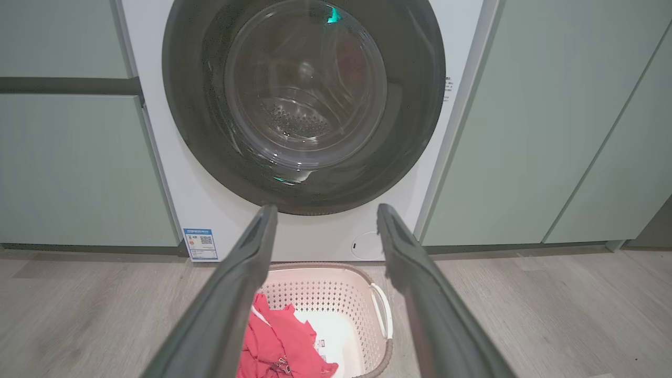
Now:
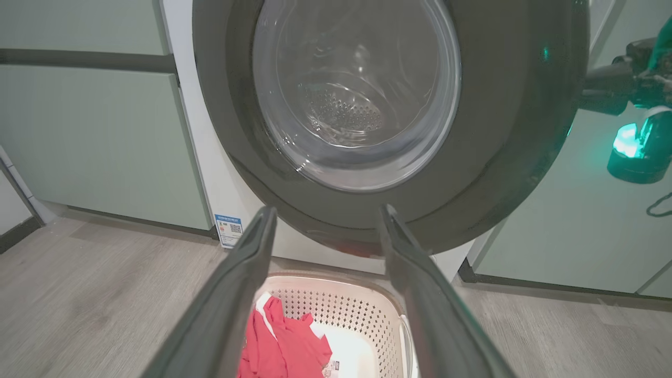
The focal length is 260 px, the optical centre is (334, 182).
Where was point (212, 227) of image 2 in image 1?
[180, 242]
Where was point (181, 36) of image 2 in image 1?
[148, 61]
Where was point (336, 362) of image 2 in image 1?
[321, 341]
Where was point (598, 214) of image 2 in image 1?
[504, 184]
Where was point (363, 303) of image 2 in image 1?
[338, 284]
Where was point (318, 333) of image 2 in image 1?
[301, 319]
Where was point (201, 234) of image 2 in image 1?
[165, 254]
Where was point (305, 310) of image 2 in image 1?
[287, 301]
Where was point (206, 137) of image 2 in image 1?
[174, 153]
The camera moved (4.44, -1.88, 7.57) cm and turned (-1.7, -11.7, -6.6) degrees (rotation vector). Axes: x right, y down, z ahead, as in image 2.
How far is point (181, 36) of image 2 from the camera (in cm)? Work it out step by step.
Match in image 1: (148, 61)
Lens distortion: small
Without the rotation = (148, 61) rotated by (1.7, 11.7, 6.6) degrees = (230, 49)
Parallax in x = 230 - 181 = 49 px
Pixels from centre = 230 - 334 = -104 px
Depth = (focal length * move right - pixels from centre * move ahead) / parallax = (260 * 4.44 - (-104) * 7.57) / 49 = (1154.4 - (-787.28)) / 49 = 1941.68 / 49 = 39.6 cm
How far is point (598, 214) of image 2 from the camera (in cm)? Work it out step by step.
Match in image 1: (504, 184)
Lens distortion: too large to triangulate
Estimated depth ≈ 47.7 cm
